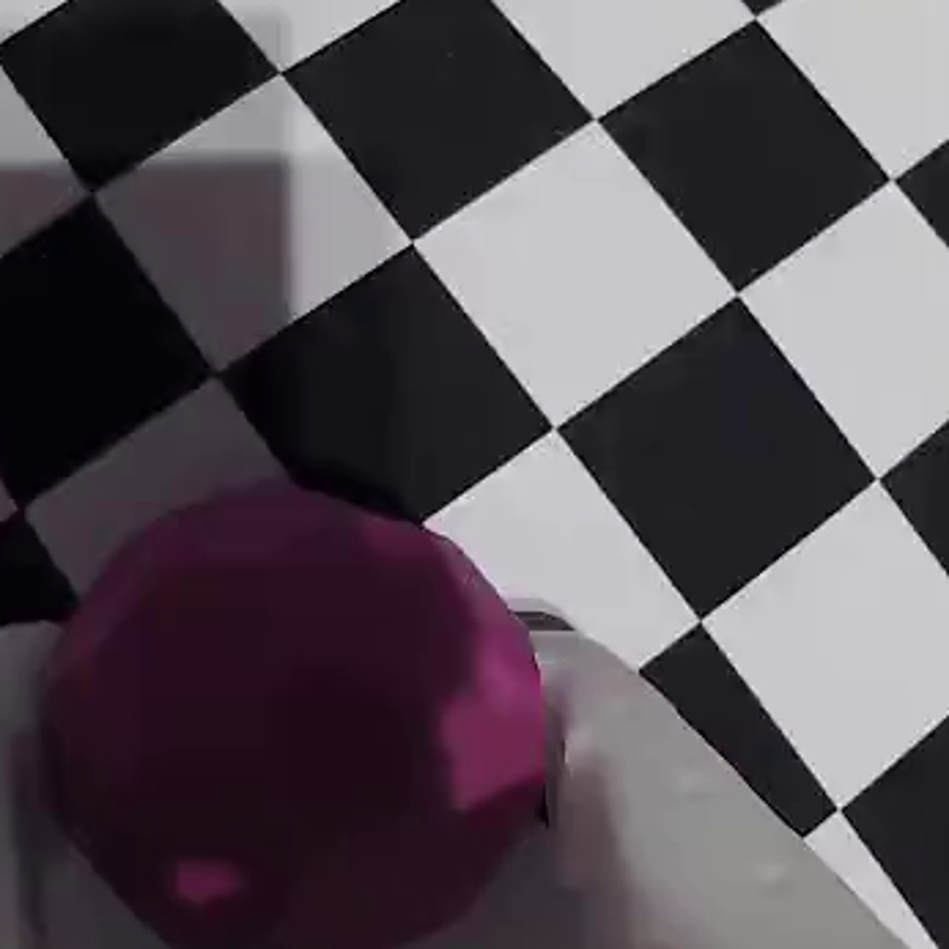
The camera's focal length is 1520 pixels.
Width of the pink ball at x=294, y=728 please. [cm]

Roughly 3.7 cm.

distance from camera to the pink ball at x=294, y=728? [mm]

Roughly 100 mm.

